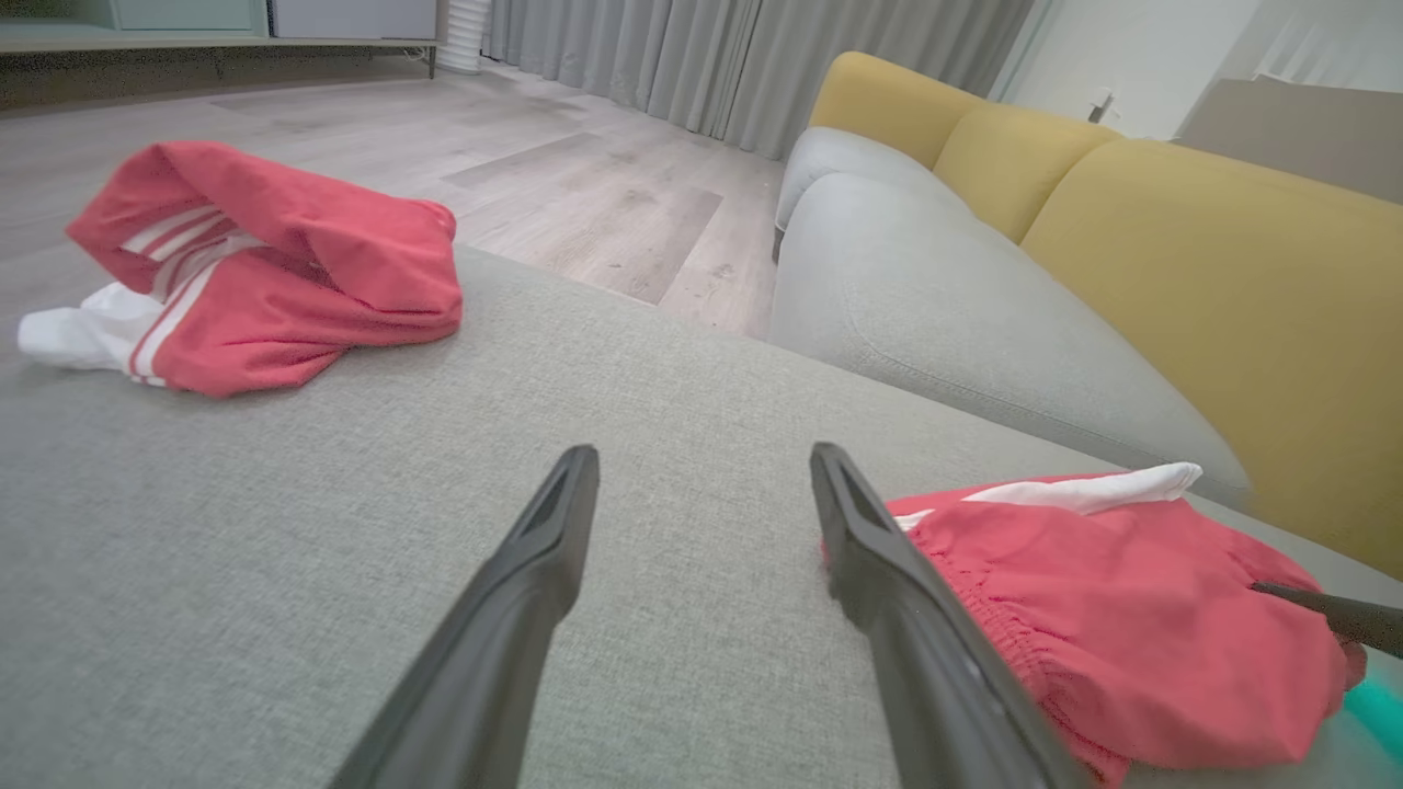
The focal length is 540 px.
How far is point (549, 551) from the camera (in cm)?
8.0
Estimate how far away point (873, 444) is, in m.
0.322
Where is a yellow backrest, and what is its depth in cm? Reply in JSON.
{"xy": [1234, 261], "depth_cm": 79.5}
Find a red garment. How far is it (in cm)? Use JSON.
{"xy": [294, 264], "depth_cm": 25.6}
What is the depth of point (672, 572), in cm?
20.9
